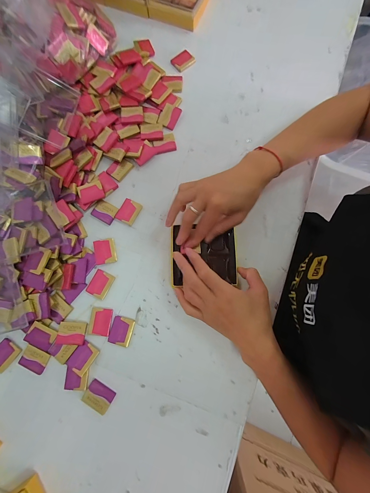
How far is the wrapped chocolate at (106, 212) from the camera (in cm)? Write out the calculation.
Opposite edges: (94, 206), (114, 218)
Actual size: about 3.9 cm
Apparent size = sqrt((114 - 94)^2 + (218 - 206)^2) = 23 px
Focal length: about 220 px
Depth = focal length * actual size / apparent size = 220 * 3.9 / 23 = 37.3 cm
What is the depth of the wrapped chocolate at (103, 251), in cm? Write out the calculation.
Opposite edges: (103, 239), (106, 263)
Actual size: about 3.9 cm
Apparent size = sqrt((106 - 103)^2 + (263 - 239)^2) = 24 px
Depth = focal length * actual size / apparent size = 220 * 3.9 / 24 = 35.8 cm
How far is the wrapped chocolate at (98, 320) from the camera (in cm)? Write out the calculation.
Opposite edges: (103, 308), (98, 336)
Actual size: about 4.3 cm
Apparent size = sqrt((103 - 98)^2 + (336 - 308)^2) = 28 px
Depth = focal length * actual size / apparent size = 220 * 4.3 / 28 = 33.8 cm
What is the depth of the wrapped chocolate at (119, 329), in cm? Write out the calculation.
Opposite edges: (125, 317), (117, 345)
Actual size: about 4.4 cm
Apparent size = sqrt((125 - 117)^2 + (345 - 317)^2) = 29 px
Depth = focal length * actual size / apparent size = 220 * 4.4 / 29 = 33.4 cm
